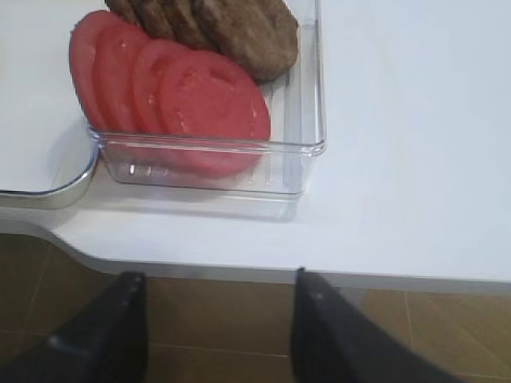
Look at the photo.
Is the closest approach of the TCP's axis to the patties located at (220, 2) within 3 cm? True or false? False
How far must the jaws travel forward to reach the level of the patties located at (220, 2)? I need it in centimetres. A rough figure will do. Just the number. 27
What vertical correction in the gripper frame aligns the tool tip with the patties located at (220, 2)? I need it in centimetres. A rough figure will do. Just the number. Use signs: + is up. 6
